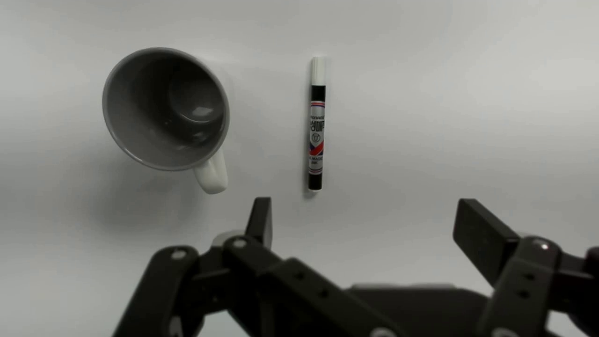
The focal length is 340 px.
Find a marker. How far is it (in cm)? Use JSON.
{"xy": [319, 89], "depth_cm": 35.3}
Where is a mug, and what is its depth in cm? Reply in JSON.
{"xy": [165, 102], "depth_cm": 34.0}
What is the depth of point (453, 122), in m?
0.394
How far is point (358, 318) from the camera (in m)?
0.074
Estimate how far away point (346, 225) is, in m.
0.420
